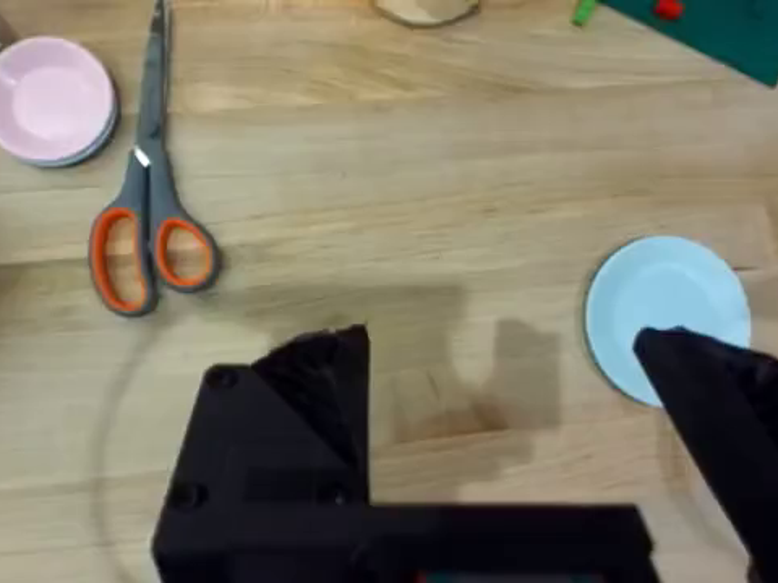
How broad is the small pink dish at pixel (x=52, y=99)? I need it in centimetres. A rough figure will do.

About 9 cm

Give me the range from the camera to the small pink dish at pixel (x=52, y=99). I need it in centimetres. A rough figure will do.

About 37 cm

